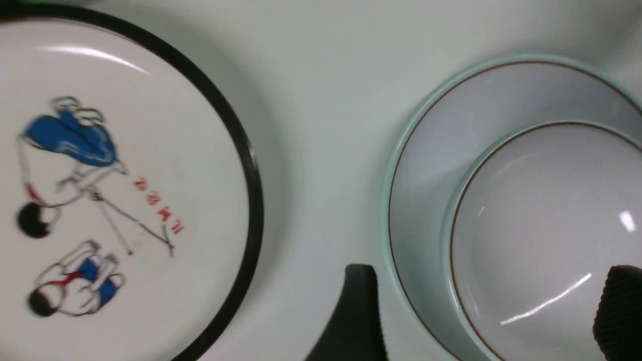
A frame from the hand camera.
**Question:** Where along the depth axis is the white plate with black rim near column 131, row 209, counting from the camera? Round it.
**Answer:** 23 centimetres.

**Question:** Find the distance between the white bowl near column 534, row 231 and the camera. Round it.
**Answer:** 26 centimetres.

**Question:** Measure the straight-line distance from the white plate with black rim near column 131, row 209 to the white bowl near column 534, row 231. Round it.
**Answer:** 22 centimetres.

